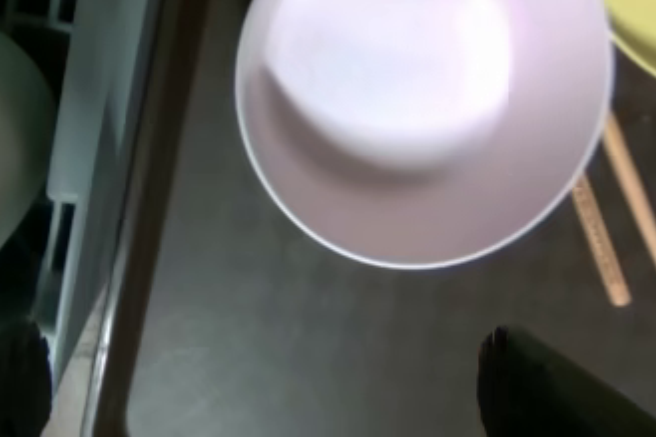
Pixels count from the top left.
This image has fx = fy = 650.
Prompt: Which side would I find the white bowl at column 423, row 60 on relative to my fingers, left or right?
Response: right

Prompt: Quick one: lateral offset from the jaws to the black tray at column 286, row 364, in centimetres?
Response: 1.2 cm to the right

Prompt: Tell me how far into the scene the black tray at column 286, row 364 sits, measured from the camera. I need it in centimetres.
Response: 25.9 cm

Prompt: What's the approach distance from the fingertips to the white bowl at column 423, row 60, in centimetres?
Response: 15.9 cm

